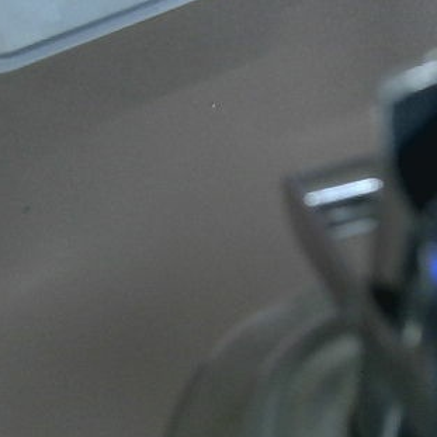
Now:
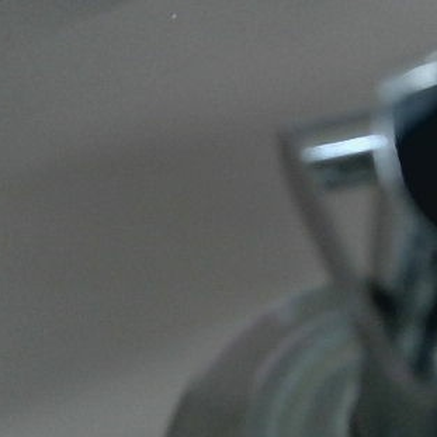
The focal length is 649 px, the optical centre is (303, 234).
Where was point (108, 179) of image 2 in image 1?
[146, 268]
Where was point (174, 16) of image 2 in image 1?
[215, 105]
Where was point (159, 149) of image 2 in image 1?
[196, 237]
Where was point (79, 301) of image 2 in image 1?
[111, 401]
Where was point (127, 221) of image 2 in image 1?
[162, 313]
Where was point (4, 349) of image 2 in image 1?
out of view
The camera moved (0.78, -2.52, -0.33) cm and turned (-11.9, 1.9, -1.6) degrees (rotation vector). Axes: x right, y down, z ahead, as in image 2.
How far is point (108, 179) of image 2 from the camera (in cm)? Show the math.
Match in image 1: (146, 268)
Lens distortion: small
Without the rotation = (146, 268) rotated by (11.9, -1.9, 1.6) degrees = (122, 127)
Parallax in y = 127 − 179 = -52 px
Pixels from centre = 127 − 234 = -107 px
Depth = (focal length × move down − pixels from centre × move ahead) / parallax = (649 × (-2.52) − (-107) × (-0.33)) / (-52) = (-1635.48 − 35.31) / (-52) = -1670.79 / (-52) = 32.1 cm
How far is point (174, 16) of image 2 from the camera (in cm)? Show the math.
Match in image 1: (215, 105)
Lens distortion: small
Without the rotation = (215, 105) rotated by (11.9, -1.9, 1.6) degrees = (192, -47)
Parallax in y = -47 − 16 = -63 px
Pixels from centre = -47 − 234 = -281 px
Depth = (focal length × move down − pixels from centre × move ahead) / parallax = (649 × (-2.52) − (-281) × (-0.33)) / (-63) = (-1635.48 − 92.73) / (-63) = -1728.21 / (-63) = 27.4 cm
